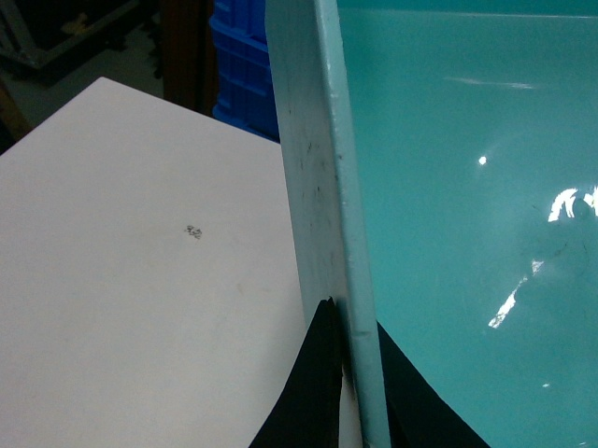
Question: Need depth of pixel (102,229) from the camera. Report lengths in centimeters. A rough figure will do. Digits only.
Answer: 38

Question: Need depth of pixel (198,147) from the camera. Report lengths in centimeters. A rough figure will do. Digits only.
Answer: 47

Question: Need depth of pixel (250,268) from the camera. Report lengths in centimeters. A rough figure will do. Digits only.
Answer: 38

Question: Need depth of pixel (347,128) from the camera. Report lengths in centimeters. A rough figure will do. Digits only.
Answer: 6

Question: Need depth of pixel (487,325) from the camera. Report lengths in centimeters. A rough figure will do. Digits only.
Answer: 17

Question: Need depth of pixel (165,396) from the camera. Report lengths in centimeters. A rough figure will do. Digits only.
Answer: 30

